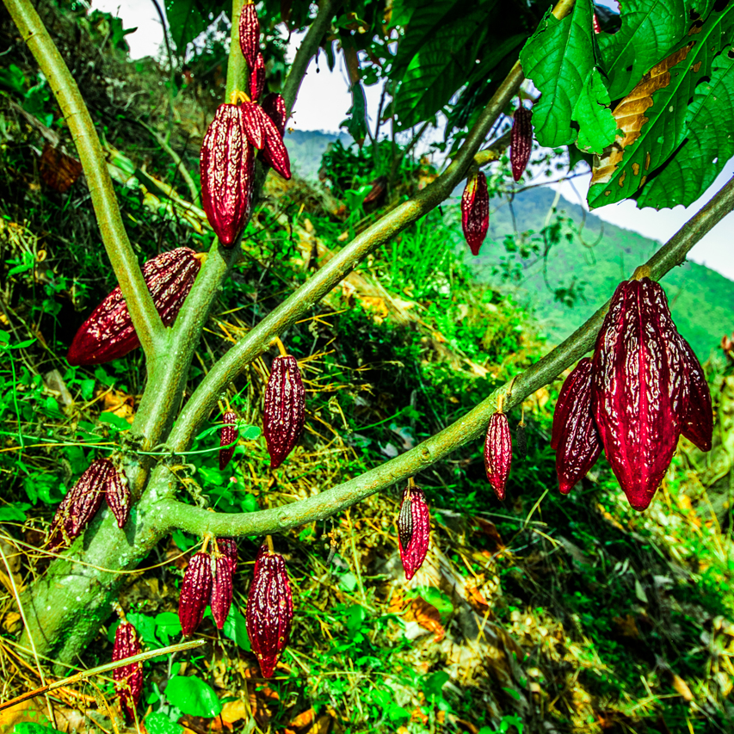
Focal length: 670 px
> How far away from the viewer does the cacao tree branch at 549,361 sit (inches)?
It's about 22.6in away.
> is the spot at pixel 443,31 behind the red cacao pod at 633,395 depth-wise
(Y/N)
Y
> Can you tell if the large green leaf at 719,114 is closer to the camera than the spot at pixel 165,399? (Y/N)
Y
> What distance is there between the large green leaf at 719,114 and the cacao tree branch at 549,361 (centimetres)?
They're about 23.7cm apart.
